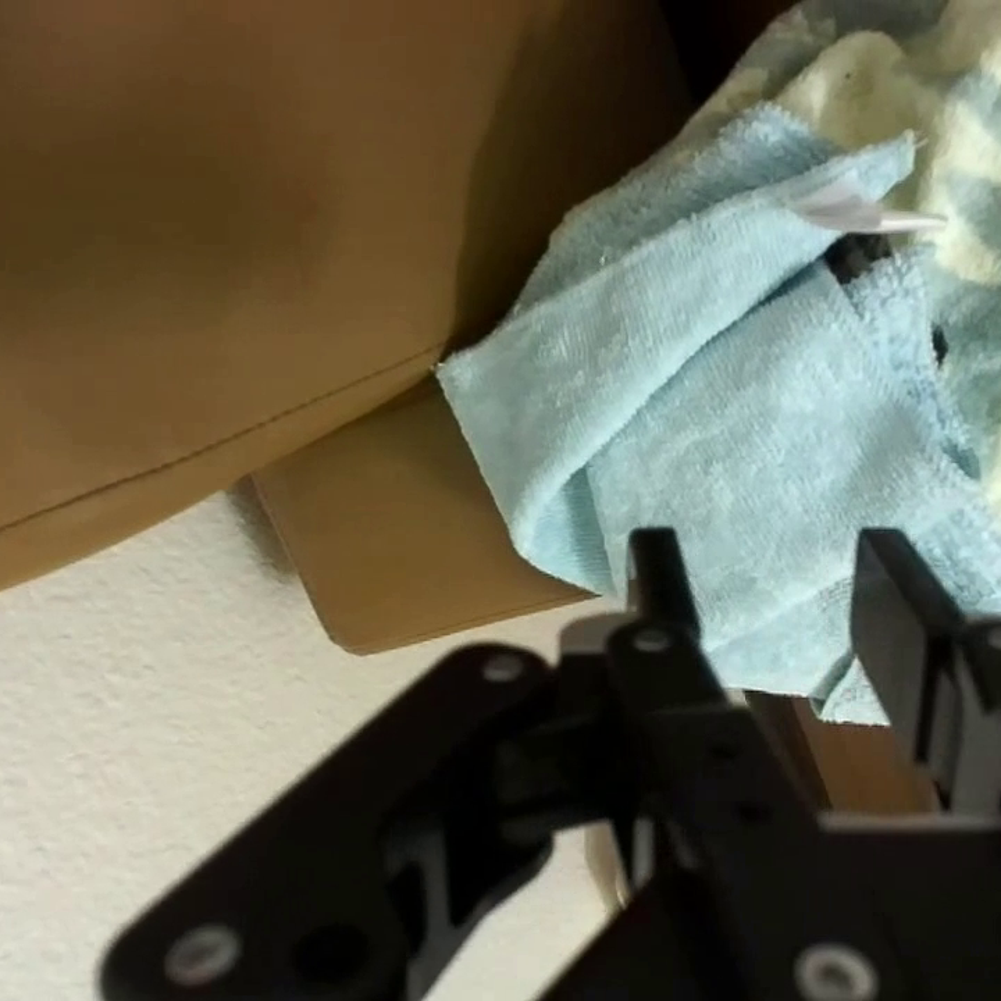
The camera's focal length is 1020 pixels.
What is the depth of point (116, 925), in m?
0.37
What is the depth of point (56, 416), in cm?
25.1
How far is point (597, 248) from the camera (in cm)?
31.0
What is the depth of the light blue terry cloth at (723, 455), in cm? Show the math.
Actual size ≈ 13.7 cm
Opposite edges: (518, 550), (933, 360)
Size in pixels = √((933 − 518)² + (550 − 360)²) = 456 px
Distance = focal length × actual size ÷ size in pixels = 1020 × 13.7 ÷ 456 = 30.6 cm
